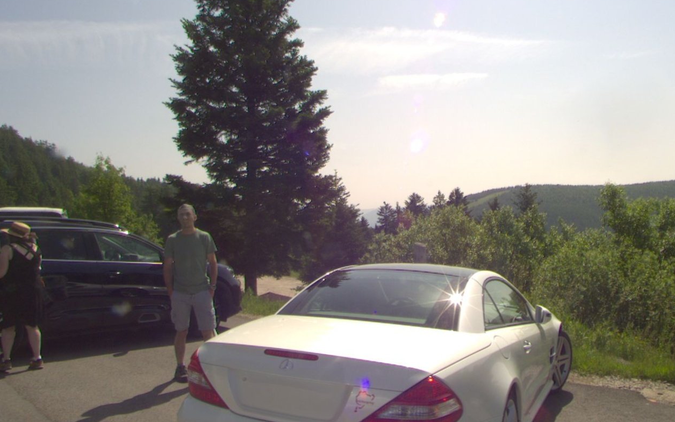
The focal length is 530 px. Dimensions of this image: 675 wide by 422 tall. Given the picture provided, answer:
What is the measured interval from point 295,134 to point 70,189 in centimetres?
2550

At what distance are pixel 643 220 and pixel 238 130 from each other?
502 inches

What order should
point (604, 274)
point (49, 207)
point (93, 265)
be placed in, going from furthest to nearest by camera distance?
point (49, 207), point (604, 274), point (93, 265)

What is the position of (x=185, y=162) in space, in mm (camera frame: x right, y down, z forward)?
(-5323, -1644, 19328)

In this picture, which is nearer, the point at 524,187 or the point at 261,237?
the point at 261,237

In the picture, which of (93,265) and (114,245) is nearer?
(93,265)

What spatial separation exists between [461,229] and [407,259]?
3412 millimetres

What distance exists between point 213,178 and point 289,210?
2.53m

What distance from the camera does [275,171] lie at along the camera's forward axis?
17745 mm

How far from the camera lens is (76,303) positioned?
699cm

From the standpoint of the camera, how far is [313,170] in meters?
17.2

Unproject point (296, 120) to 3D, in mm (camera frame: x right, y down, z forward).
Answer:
(-1349, -2925, 18181)

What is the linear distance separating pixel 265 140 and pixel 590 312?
10.6 meters

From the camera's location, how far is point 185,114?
63.0 ft

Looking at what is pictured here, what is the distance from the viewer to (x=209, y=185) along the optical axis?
17.0 meters

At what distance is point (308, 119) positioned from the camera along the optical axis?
668 inches

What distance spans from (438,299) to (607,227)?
1438 cm

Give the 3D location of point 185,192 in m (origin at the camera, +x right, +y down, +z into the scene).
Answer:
(-4.93, -0.59, 17.82)

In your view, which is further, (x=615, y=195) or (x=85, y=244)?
(x=615, y=195)

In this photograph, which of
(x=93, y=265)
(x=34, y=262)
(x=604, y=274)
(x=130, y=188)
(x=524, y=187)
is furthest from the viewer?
(x=524, y=187)

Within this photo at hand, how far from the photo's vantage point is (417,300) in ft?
11.6

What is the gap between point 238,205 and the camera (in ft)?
56.6

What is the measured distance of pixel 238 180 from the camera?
16494mm
